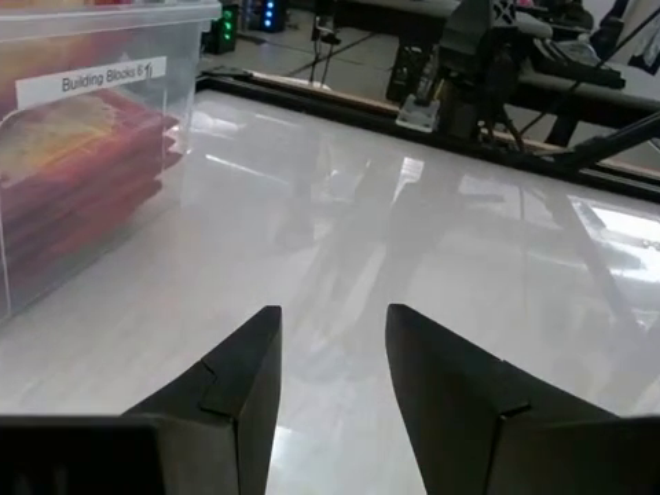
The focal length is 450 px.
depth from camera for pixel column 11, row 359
~210 mm.
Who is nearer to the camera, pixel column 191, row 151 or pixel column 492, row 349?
Pixel column 492, row 349.
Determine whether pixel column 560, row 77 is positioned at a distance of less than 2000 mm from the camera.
Yes.
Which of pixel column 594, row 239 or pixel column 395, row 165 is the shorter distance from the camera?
Pixel column 594, row 239.
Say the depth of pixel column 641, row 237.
~494 mm.
